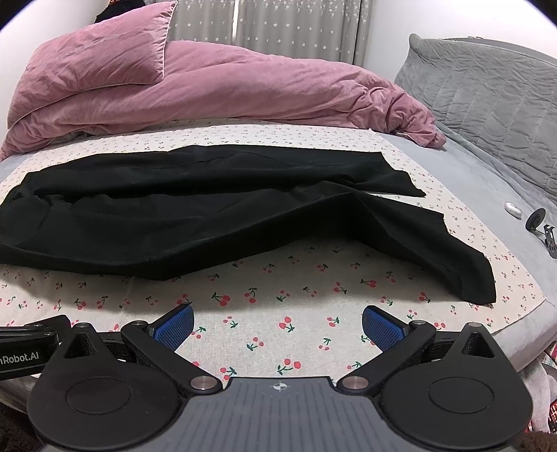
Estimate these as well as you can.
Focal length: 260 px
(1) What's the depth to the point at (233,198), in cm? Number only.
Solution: 34.1
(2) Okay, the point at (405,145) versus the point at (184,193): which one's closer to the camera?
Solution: point at (184,193)
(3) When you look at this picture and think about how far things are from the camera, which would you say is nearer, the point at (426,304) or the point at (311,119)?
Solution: point at (426,304)
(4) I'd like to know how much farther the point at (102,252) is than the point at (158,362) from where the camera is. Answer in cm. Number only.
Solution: 17.0
